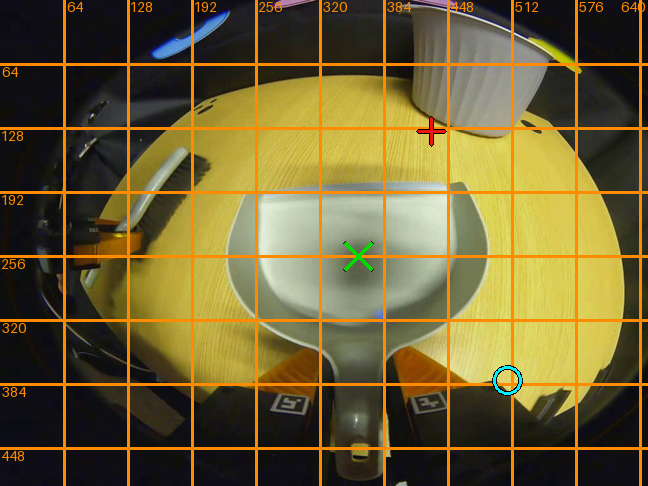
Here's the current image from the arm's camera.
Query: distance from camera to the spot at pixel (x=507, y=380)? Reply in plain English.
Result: From the viewpoint of this photo, the spot at pixel (x=507, y=380) is 9.9 centimeters away.
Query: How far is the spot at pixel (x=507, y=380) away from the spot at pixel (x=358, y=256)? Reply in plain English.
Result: Measured in 3D, the distance from the spot at pixel (x=507, y=380) to the spot at pixel (x=358, y=256) is 19.8 centimeters.
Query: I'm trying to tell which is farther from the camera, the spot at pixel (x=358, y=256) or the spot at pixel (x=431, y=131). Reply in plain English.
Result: Of the spot at pixel (x=358, y=256) and the spot at pixel (x=431, y=131), the camera is farther from the spot at pixel (x=431, y=131).
